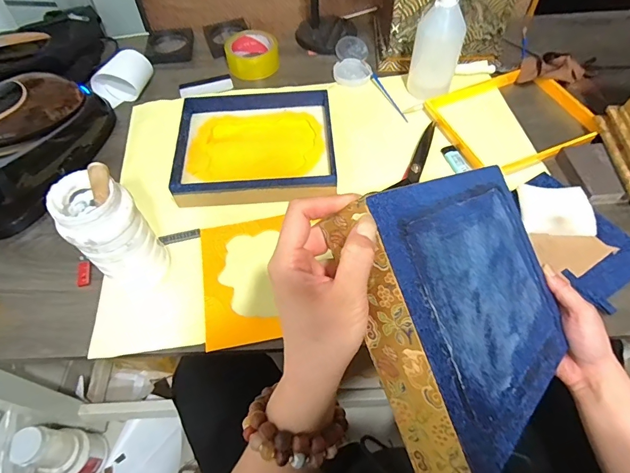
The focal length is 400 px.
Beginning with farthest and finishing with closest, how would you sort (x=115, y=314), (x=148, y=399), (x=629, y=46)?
(x=148, y=399) > (x=629, y=46) > (x=115, y=314)

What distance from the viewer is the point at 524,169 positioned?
2.087 feet

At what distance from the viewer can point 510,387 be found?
12.48 inches

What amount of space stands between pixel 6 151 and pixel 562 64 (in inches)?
35.08

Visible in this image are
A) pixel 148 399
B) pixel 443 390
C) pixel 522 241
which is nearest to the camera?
pixel 443 390

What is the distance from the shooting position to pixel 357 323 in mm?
254

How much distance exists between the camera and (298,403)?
10.61 inches

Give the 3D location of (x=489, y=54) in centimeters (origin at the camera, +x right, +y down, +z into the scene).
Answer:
(32.5, -33.9, 75.0)

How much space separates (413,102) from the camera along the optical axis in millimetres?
712

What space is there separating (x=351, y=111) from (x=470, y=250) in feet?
1.505

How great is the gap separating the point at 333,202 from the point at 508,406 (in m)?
0.207

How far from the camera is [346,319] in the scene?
252mm

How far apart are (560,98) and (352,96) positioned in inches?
14.20

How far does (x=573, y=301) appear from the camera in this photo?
1.363 feet

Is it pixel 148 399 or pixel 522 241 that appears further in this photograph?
pixel 148 399

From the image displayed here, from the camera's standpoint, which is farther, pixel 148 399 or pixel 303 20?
pixel 148 399

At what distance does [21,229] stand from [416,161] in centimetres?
61.2

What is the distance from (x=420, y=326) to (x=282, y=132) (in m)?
0.487

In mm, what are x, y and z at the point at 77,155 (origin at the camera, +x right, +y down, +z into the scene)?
(-376, -128, 641)

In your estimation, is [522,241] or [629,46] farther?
[629,46]

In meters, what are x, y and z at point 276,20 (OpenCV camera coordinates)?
(-0.082, -0.464, 0.868)

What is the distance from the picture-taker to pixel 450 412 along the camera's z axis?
26.0 cm

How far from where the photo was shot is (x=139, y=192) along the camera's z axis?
618mm
